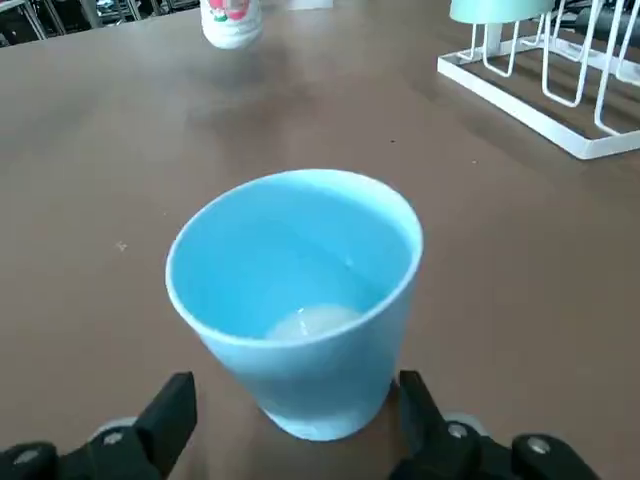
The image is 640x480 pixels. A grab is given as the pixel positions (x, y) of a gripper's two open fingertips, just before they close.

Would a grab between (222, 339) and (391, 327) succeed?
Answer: No

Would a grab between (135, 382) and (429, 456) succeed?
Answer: No

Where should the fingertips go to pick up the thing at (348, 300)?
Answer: [[176, 332], [430, 270]]

